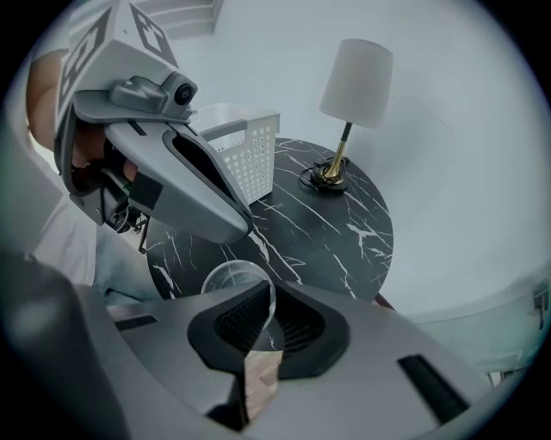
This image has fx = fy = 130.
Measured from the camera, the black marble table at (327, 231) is 12.0 inches away.
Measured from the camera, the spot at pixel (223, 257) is 10.4 inches away.
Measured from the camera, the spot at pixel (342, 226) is 12.3 inches away.
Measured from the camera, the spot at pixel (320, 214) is 13.2 inches away.
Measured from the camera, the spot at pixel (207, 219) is 2.6 inches away.
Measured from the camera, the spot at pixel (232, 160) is 8.6 inches away.
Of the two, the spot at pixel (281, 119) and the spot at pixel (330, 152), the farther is the spot at pixel (281, 119).
